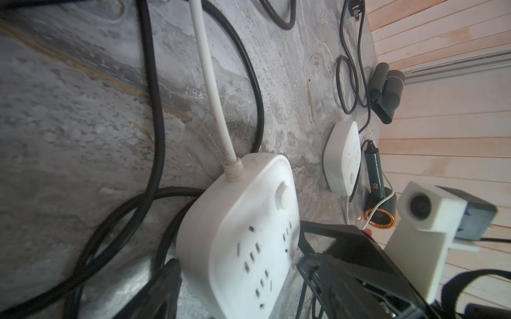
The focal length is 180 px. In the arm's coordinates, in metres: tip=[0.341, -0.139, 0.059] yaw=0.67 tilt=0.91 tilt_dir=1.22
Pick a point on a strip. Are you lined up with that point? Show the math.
Strip: at (240, 242)
Spot straight below the gripper: (246, 261)
Gap right in the picture ≈ -0.005 m
Gap up in the picture ≈ 0.013 m
Picture right, in the arm's axes = (cos(yaw), sin(yaw)) = (cos(0.67), sin(0.67)) = (0.784, 0.621)
Picture up, in the arm's axes = (-sin(yaw), cos(yaw)) = (-0.621, 0.784)
Move = gap right · picture right + gap up · picture up = -0.005 · (0.784, 0.621) + 0.013 · (-0.621, 0.784) = (-0.012, 0.007) m
Target = tip + move = (0.341, -0.139) + (-0.012, 0.007) = (0.329, -0.132) m
Length of the move = √((-0.012)² + 0.007²) = 0.014 m
Lined up (within 0.02 m)? 0.014 < 0.02, so yes
